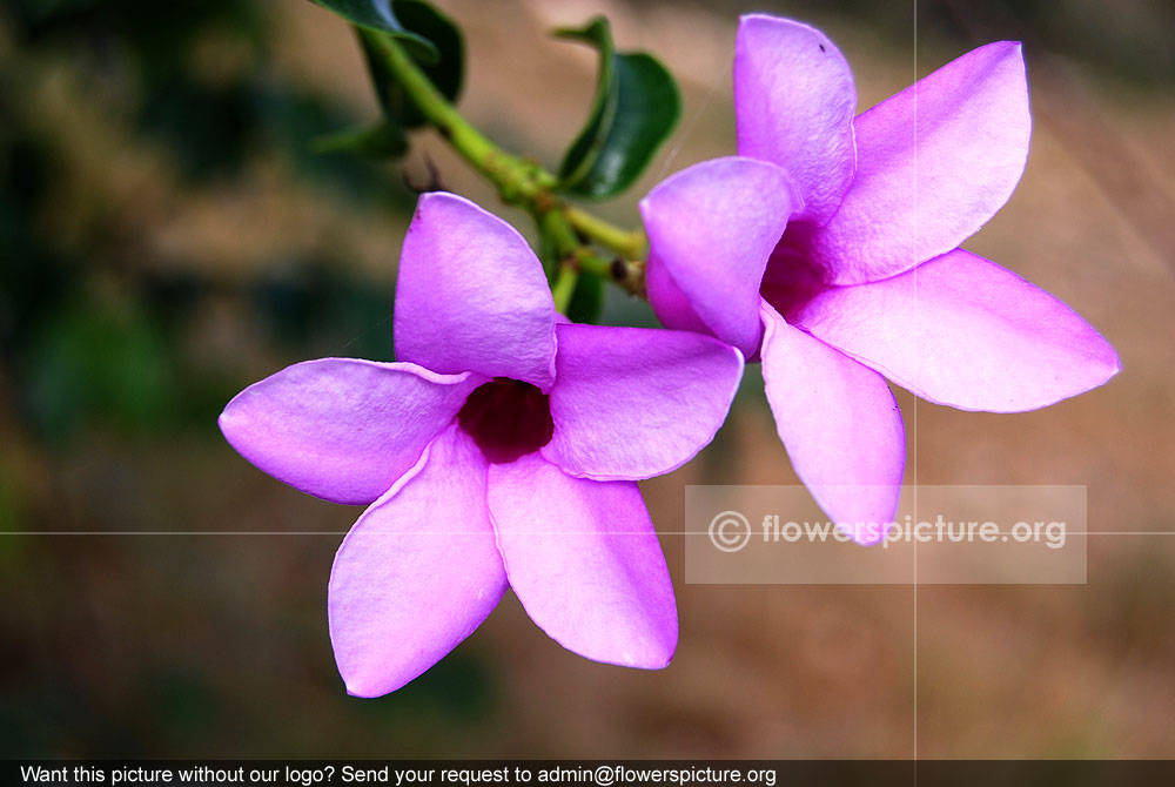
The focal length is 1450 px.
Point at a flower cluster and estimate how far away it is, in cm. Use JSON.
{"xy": [643, 403], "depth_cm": 16.9}
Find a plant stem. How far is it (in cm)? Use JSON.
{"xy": [524, 187], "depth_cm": 22.1}
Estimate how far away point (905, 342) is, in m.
0.174
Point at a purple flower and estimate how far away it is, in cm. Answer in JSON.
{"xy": [863, 259], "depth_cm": 18.0}
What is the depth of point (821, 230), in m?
0.181
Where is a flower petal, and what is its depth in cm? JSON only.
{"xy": [965, 336], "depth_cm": 17.3}
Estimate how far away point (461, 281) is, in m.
0.164
